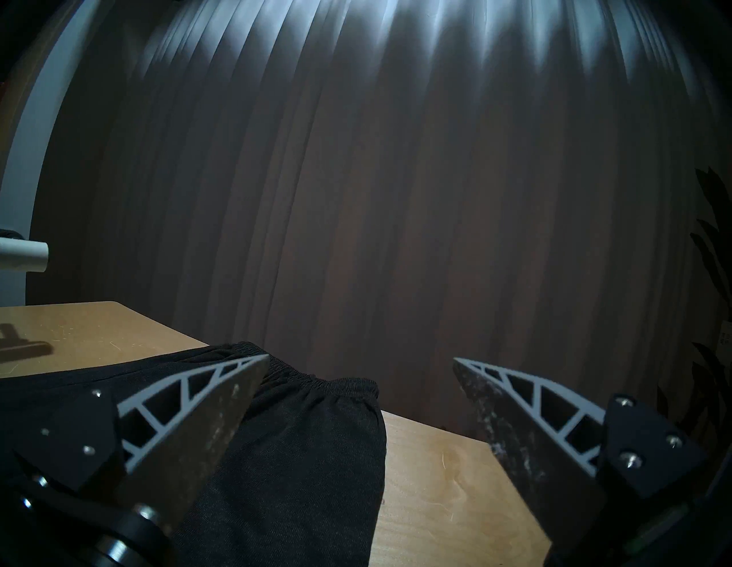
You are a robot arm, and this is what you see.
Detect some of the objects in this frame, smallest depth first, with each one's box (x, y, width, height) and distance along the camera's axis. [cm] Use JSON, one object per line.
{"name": "black shorts", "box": [0, 343, 386, 224], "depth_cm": 25.5}
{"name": "grey curtain", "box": [29, 0, 701, 434], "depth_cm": 110.8}

